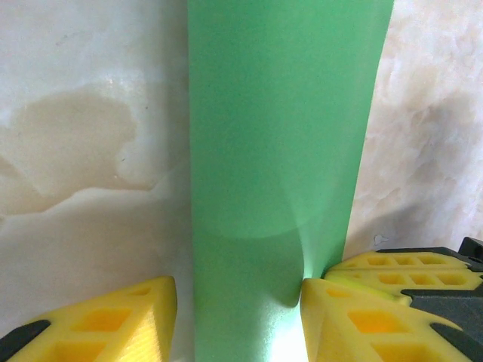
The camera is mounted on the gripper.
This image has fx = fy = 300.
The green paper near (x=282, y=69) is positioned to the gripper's right.
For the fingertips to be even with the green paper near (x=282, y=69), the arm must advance 0.010 m.
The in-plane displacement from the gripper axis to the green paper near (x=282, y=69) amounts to 0.011 m to the right and 0.065 m up.
